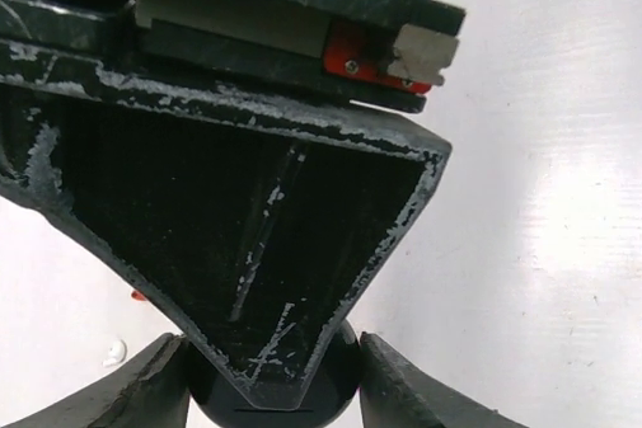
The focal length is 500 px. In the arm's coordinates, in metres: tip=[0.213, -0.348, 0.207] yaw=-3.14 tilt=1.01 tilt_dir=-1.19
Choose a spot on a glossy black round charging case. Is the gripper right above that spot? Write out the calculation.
Glossy black round charging case: at (273, 421)
Where the gripper would land: (429, 323)
Gap right in the image ≈ 0.005 m, after correcting for the viewing angle (in raw pixels, the point is left of the landing spot)
Gap up in the image ≈ -0.020 m
Image right, in the arm's axes = (cos(yaw), sin(yaw)) = (cos(-3.14), sin(-3.14)) = (-1.000, -0.002)
Image up, in the arm's axes = (-sin(yaw), cos(yaw)) = (0.002, -1.000)
Move = gap right * image right + gap up * image up = 0.005 * (-1.000, -0.002) + (-0.020) * (0.002, -1.000) = (-0.005, 0.020) m
New position = tip + move = (0.213, -0.348) + (-0.005, 0.020) = (0.208, -0.328) m
Length of the move = sqrt((-0.005)^2 + 0.020^2) = 0.021 m
Lined up (within 0.02 m)? 0.021 >= 0.02, so no
